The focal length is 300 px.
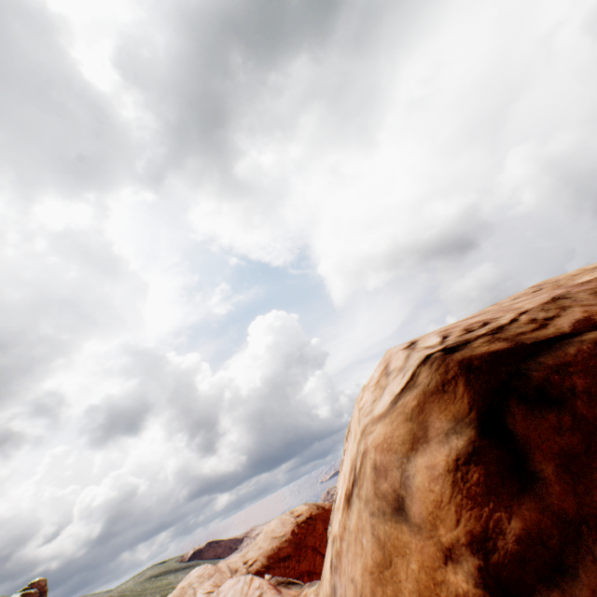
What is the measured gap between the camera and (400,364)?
119 inches

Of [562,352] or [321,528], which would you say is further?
[321,528]

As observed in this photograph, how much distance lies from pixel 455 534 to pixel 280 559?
28875 millimetres

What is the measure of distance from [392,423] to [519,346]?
1.05 m

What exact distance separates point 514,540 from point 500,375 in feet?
2.85

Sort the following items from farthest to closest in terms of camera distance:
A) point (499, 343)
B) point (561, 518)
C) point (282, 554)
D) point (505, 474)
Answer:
1. point (282, 554)
2. point (499, 343)
3. point (505, 474)
4. point (561, 518)

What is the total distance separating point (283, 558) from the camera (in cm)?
2331

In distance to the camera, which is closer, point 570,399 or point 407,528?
point 570,399

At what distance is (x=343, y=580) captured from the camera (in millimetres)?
2654

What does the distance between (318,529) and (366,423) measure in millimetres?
28919

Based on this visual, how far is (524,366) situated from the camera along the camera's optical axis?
6.28ft

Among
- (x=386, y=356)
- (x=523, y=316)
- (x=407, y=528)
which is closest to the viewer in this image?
(x=407, y=528)

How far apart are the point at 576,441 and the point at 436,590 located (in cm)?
113

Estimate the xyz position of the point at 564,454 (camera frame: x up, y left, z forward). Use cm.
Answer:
(-82, -139, 156)

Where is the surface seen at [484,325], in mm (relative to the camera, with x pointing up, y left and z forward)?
(-274, -1920, 3080)

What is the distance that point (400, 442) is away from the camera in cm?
215

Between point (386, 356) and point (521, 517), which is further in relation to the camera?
point (386, 356)

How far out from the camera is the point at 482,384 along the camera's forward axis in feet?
6.37

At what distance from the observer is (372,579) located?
2.08 metres

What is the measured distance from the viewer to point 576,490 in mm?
1463

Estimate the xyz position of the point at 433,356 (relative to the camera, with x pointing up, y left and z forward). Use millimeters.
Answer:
(-476, -1101, 2438)

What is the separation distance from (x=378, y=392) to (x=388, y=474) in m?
0.98

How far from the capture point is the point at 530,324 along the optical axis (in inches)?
99.3
